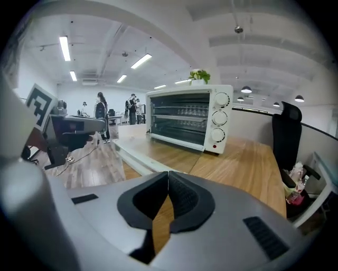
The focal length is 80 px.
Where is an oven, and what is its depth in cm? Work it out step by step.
Pixel: (190, 118)
Edge pixels: (184, 146), (191, 84)
Size in pixels = sqrt((191 - 184)^2 + (146 - 84)^2) = 62 px
Real size ≈ 26.1 cm
Distance = focal length * real size / size in pixels = 80 * 26.1 / 62 = 33.7 cm
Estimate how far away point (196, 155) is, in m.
0.309
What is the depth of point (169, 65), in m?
3.717
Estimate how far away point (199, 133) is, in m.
0.527
